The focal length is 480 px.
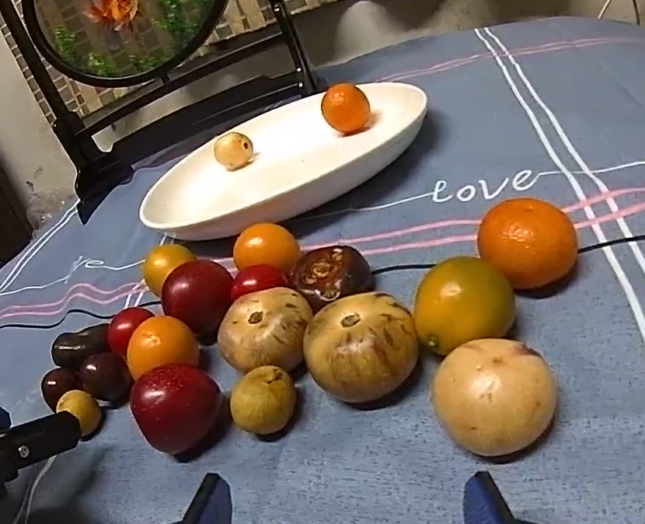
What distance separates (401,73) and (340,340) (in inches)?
17.62

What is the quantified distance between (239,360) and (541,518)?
137 mm

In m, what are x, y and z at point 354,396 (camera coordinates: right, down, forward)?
(0.012, 0.050, 0.172)

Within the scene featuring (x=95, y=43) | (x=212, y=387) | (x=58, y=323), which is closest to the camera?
(x=212, y=387)

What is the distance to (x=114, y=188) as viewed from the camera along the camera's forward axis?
25.61 inches

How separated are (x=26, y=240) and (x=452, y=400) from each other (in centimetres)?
174.3

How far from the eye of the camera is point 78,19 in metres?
0.52

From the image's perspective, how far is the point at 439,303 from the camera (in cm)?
16.9

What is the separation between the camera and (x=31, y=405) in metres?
0.28

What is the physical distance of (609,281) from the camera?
17.9 centimetres

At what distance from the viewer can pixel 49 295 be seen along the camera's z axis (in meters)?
0.42

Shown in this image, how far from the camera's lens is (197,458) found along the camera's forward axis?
0.19 metres

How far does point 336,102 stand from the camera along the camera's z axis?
41.5cm

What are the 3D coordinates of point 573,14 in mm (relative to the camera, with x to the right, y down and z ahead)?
(578, -638, 936)

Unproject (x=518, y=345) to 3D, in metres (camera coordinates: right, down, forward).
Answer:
(0.063, 0.025, 0.143)

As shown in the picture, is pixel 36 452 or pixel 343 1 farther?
pixel 343 1

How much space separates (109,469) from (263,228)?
0.510 ft

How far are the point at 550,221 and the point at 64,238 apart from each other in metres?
0.57

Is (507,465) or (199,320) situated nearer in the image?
(507,465)

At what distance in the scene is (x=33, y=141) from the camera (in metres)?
1.44

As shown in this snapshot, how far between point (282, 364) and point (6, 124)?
1.74 meters

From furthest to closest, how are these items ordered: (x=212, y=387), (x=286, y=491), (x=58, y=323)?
(x=58, y=323)
(x=212, y=387)
(x=286, y=491)

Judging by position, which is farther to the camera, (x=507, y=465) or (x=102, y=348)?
(x=102, y=348)
